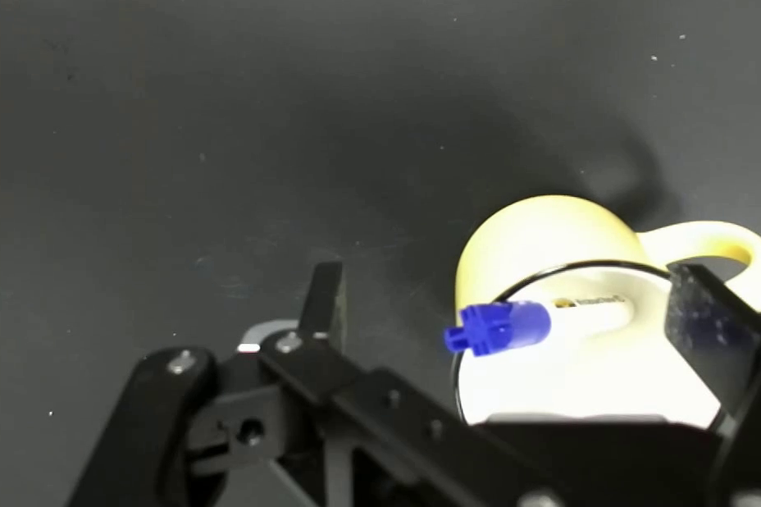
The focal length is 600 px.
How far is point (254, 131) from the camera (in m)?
0.269
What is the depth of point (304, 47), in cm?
25.5
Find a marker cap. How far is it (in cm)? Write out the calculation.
Position in the image: (513, 325)
Endpoints: (495, 302), (499, 352)
Apparent span = sqrt((499 - 495)^2 + (352 - 302)^2) = 50 px
Actual span: about 1.4 cm
Depth = focal length * actual span / apparent span = 600 * 1.4 / 50 = 16.8 cm
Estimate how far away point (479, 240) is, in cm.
26.2
